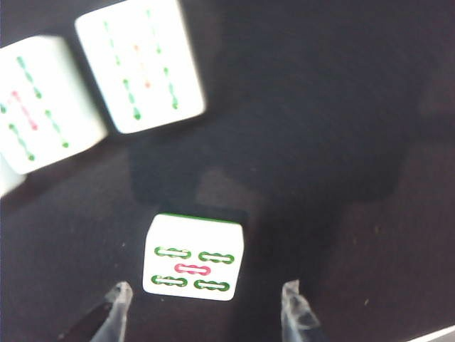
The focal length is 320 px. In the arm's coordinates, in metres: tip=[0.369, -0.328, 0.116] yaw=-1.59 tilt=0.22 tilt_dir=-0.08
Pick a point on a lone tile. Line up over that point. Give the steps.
Lone tile: at (194, 256)
Spot straight below the gripper: (214, 206)
Offset right in the picture ≈ -0.008 m
Offset up in the picture ≈ -0.017 m
Picture right, in the arm's axes = (cos(yaw), sin(yaw)) = (cos(-1.59), sin(-1.59)) = (-0.019, -1.000)
Picture up, in the arm's axes = (-sin(yaw), cos(yaw)) = (1.000, -0.019)
Move = offset right × picture right + offset up × picture up = -0.008 × (-0.019, -1.000) + (-0.017) × (1.000, -0.019) = (-0.017, 0.008) m
Goal = tip + move = (0.369, -0.328) + (-0.017, 0.008) = (0.352, -0.320) m
Distance to move = √((-0.017)² + 0.008²) = 0.019 m
Lined up to begin with (within 0.02 m)? 0.019 < 0.02, so yes
